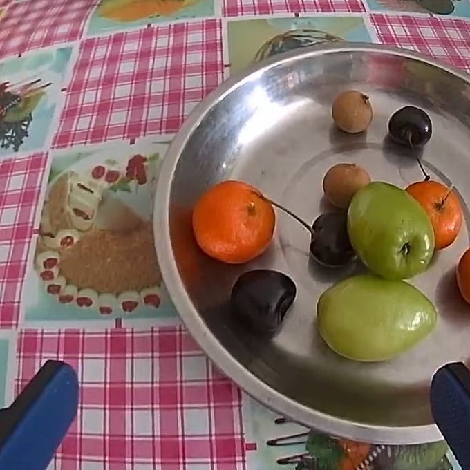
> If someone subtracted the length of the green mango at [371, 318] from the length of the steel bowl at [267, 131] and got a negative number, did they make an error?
yes
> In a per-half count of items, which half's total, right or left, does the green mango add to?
right
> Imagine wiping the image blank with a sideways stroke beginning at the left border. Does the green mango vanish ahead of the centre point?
no
